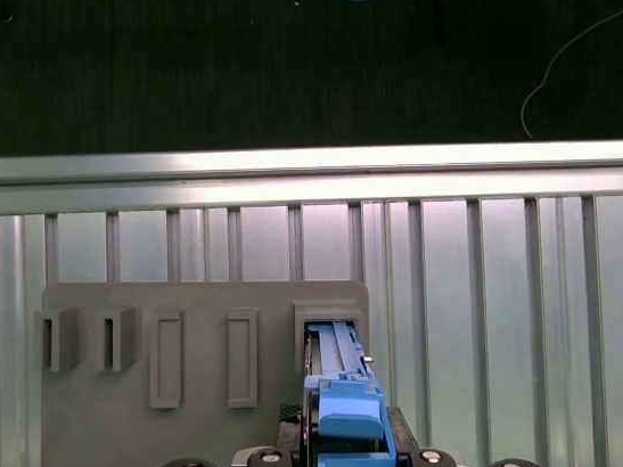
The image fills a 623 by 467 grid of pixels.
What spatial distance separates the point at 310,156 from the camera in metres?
0.296

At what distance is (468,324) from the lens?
299 mm

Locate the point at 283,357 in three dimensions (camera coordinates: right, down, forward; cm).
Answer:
(-1.8, 7.8, 28.5)

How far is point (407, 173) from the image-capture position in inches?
11.83

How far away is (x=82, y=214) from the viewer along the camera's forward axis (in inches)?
11.47

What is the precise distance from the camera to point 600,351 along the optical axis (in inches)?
11.85

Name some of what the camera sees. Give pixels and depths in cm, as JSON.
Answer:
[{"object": "holder", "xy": [178, 297], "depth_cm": 28.5}, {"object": "disk", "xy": [344, 411], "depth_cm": 12.0}]

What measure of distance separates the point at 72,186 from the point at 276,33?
96.4 cm

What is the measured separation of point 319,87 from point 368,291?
3.042ft

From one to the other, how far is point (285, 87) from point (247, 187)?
89.8 centimetres

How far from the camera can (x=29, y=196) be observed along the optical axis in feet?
0.953

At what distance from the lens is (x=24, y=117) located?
110.5cm

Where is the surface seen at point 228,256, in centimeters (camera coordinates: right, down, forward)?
(-5.4, 1.5, 29.5)

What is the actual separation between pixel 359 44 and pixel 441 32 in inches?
8.47

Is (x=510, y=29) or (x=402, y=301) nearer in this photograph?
(x=402, y=301)

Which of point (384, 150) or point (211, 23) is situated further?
point (211, 23)

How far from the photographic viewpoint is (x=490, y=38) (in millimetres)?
1149
